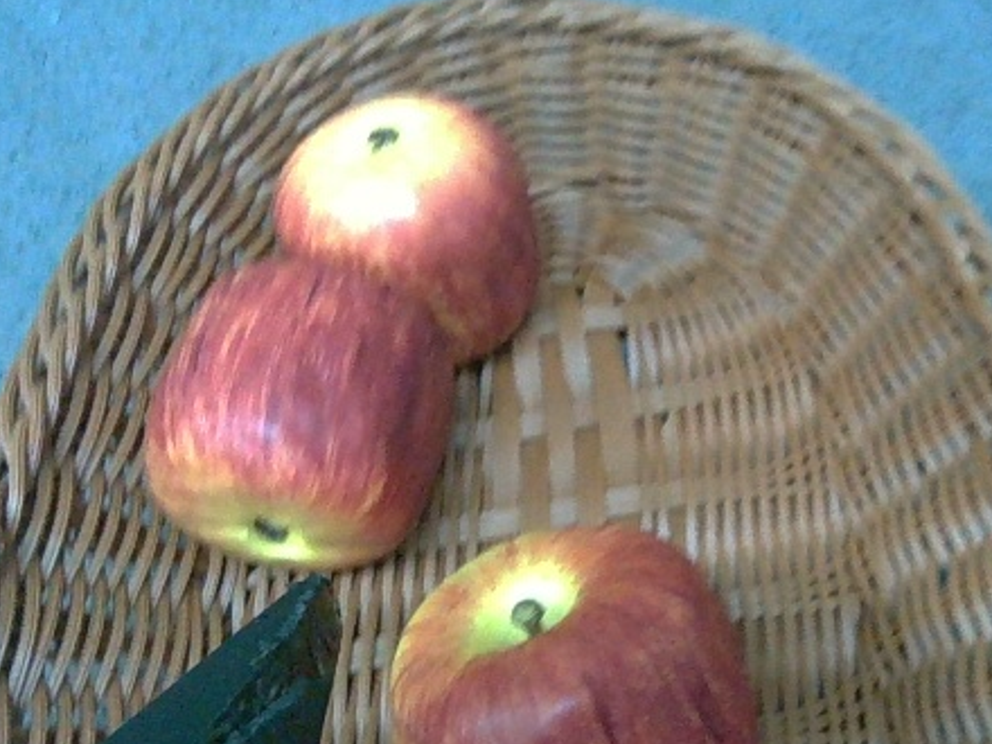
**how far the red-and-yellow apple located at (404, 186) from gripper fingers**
Approx. 14.9 cm.

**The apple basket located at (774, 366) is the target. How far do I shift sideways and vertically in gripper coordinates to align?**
3.8 cm right / 5.8 cm down.

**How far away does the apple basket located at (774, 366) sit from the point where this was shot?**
Approx. 27.3 cm.

